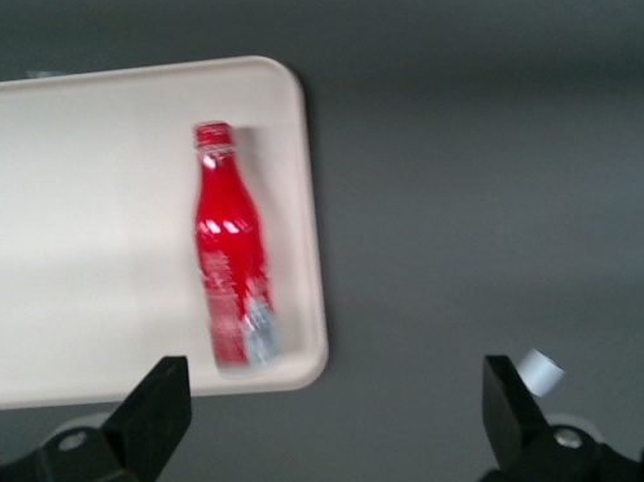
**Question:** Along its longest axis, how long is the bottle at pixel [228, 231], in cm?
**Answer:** 19.5 cm.

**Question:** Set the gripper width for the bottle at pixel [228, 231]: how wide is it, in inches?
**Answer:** 1.9 in.

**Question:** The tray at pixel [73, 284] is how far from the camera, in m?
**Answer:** 0.423 m.

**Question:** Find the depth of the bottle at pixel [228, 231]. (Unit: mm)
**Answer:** 374 mm.

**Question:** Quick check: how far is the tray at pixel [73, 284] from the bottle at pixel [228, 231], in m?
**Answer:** 0.162 m.

